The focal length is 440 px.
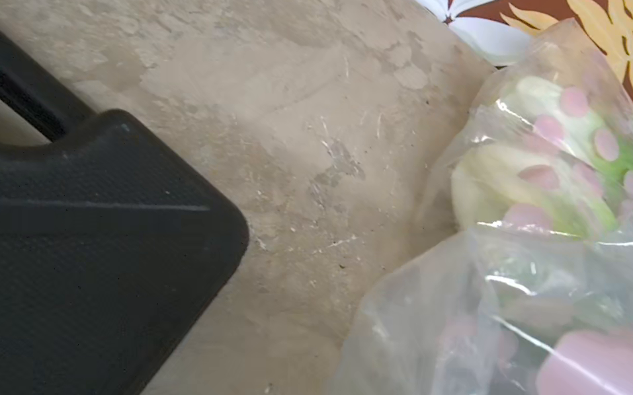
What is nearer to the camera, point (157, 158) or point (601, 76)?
point (157, 158)

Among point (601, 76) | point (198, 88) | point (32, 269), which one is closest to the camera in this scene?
point (32, 269)

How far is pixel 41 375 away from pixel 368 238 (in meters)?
0.199

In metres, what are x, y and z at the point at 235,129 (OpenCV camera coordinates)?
(-0.047, -0.037, 0.282)

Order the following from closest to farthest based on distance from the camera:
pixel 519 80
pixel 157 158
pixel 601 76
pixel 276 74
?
pixel 157 158
pixel 276 74
pixel 519 80
pixel 601 76

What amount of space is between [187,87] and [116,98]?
0.041 metres

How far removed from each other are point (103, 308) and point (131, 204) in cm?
3.5

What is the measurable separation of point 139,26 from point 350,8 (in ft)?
0.629

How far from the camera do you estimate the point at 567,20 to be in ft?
1.435

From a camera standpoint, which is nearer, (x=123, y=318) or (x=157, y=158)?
(x=123, y=318)

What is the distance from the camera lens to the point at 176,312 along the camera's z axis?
15.3cm

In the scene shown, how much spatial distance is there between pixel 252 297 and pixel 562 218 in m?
0.192

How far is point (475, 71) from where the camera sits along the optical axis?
1.551 feet

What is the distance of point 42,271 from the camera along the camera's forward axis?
0.454 ft

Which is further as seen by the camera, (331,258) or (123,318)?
(331,258)

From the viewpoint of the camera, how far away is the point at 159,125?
0.259 metres

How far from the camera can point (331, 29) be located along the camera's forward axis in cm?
37.8

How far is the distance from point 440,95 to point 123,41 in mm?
264

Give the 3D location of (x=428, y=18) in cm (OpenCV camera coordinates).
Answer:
(12.0, -17.4, 47.2)

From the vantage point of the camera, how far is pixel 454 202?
30.2cm

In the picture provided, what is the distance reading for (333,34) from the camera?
1.231ft

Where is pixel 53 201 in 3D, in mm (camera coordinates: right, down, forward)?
(-80, 2, 149)

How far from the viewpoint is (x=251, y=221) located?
0.256 metres
